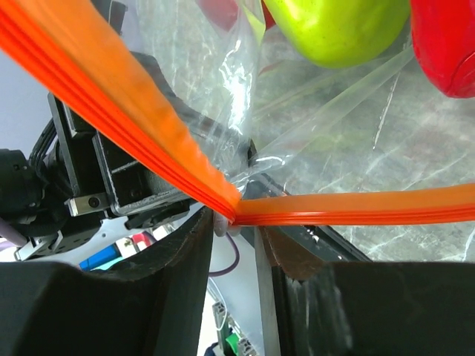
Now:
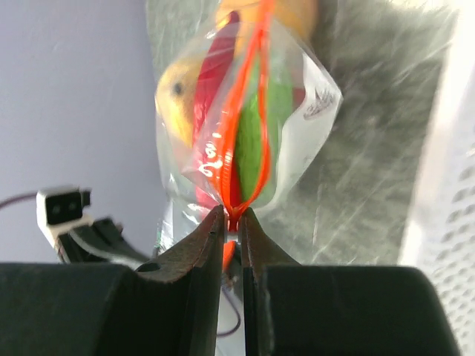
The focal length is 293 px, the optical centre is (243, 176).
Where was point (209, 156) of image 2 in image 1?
out of view
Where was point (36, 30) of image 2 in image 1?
out of view
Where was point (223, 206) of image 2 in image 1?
moved
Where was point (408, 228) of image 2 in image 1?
out of view
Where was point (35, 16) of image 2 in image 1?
out of view
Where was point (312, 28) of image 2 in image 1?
out of view
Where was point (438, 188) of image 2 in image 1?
out of view
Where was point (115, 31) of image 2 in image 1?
out of view
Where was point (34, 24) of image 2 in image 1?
out of view
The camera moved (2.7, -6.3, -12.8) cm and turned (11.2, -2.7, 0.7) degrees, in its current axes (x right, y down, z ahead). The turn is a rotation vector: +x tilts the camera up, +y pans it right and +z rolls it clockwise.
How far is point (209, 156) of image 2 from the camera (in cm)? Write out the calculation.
Match in image 1: out of view, so can't triangulate
Depth by eye ≈ 15.0 cm
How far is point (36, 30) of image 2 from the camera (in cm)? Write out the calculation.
Match in image 1: out of view, so can't triangulate
Depth by eye ≈ 54.3 cm
